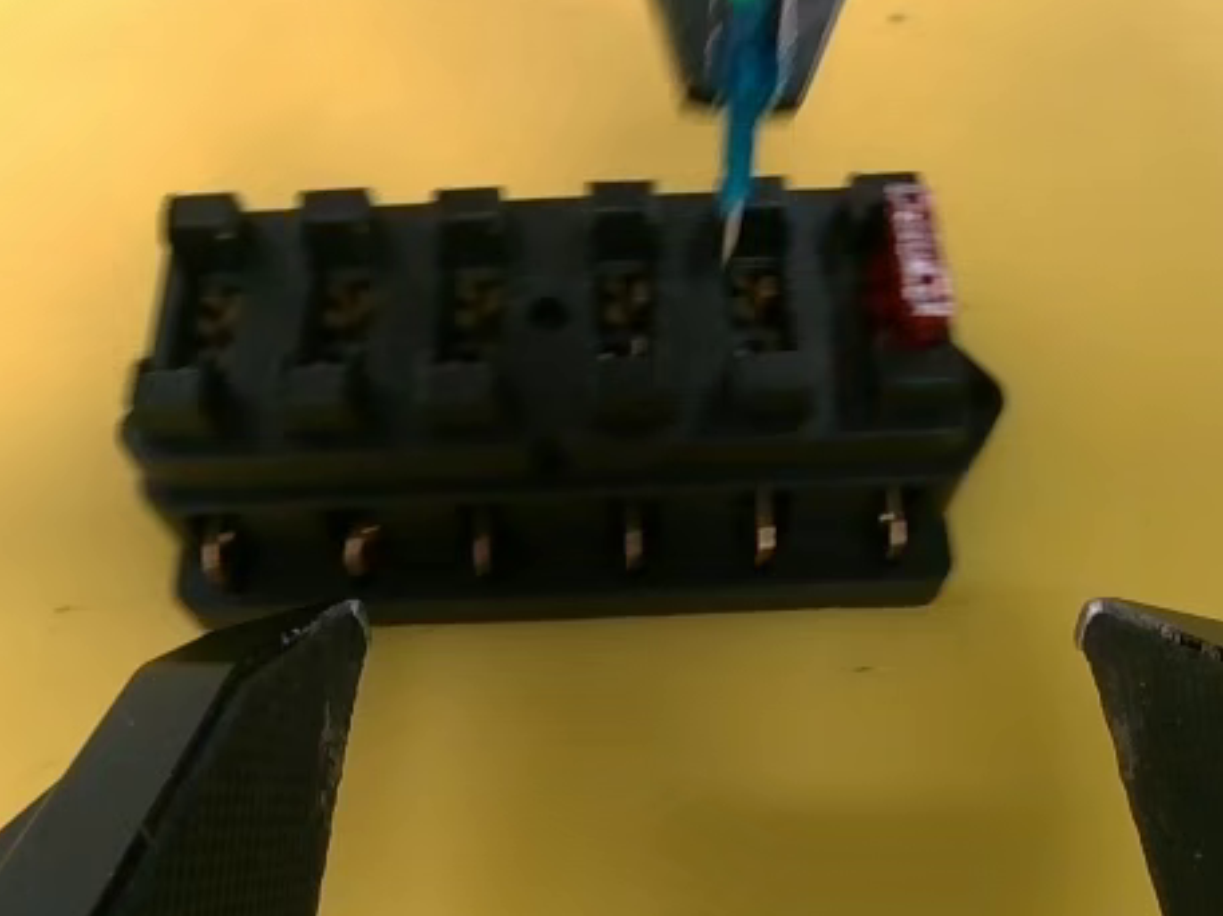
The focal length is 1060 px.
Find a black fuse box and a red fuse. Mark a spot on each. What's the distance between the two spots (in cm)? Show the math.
Black fuse box: pixel (475, 405), depth ≈ 11.0 cm
Red fuse: pixel (908, 285), depth ≈ 11.2 cm
Gap across the image ≈ 4.8 cm
Depth gap = 11.2 − 11.0 = 0.2 cm
Straight-line distance = √(gap across the image² + depth gap²) = √(4.8² + 0.2²) = 4.8 cm
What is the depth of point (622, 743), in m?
0.12
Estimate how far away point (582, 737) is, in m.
0.12
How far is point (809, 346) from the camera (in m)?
0.12
